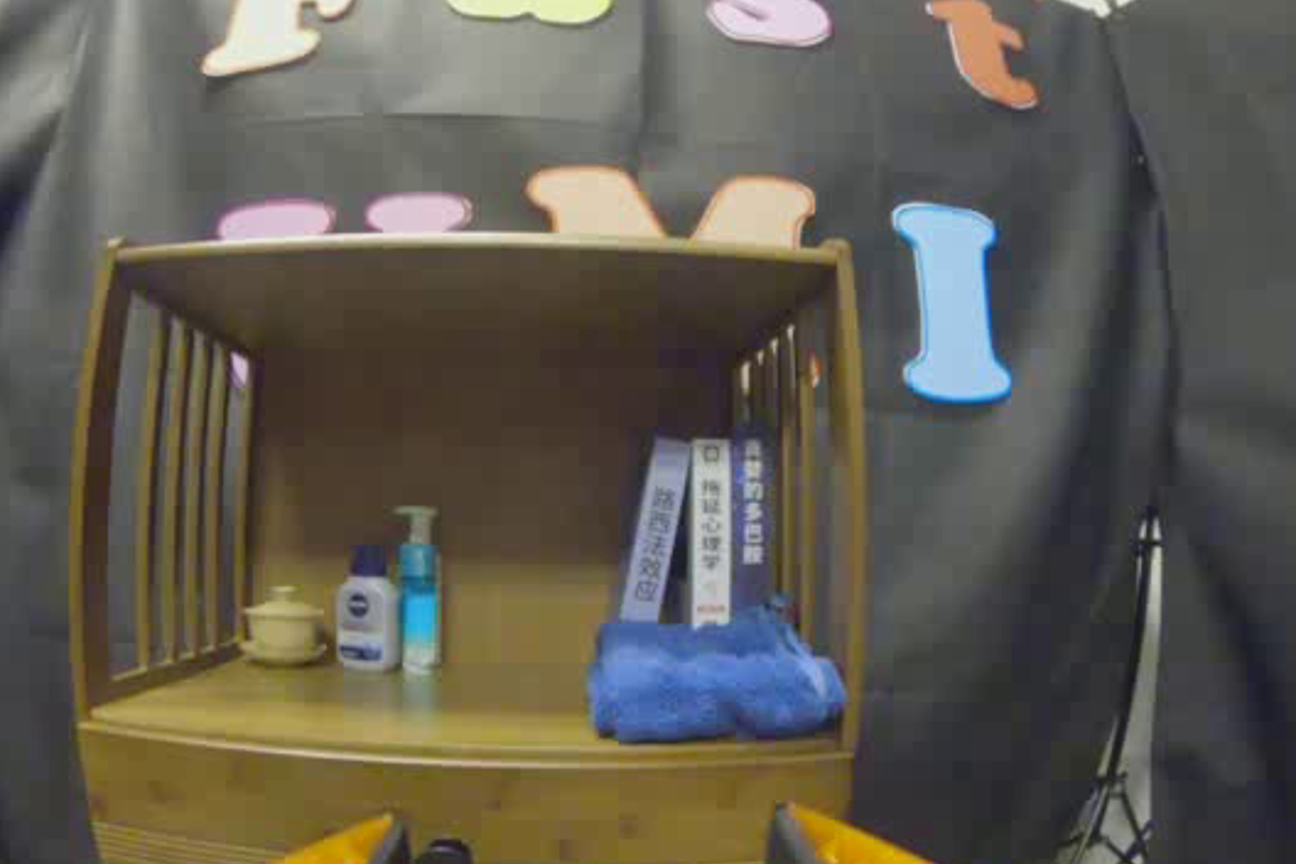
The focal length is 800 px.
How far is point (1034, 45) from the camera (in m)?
1.029
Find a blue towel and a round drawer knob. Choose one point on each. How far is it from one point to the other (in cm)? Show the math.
Blue towel: pixel (727, 678), depth ≈ 52.9 cm
Round drawer knob: pixel (443, 862), depth ≈ 45.2 cm
Gap in the image plane ≈ 22.0 cm
Depth gap = 52.9 - 45.2 = 7.7 cm
Total distance = √(gap in the image plane² + depth gap²) = √(22.0² + 7.7²) = 23.3 cm
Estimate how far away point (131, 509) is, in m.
0.809
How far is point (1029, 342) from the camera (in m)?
0.995
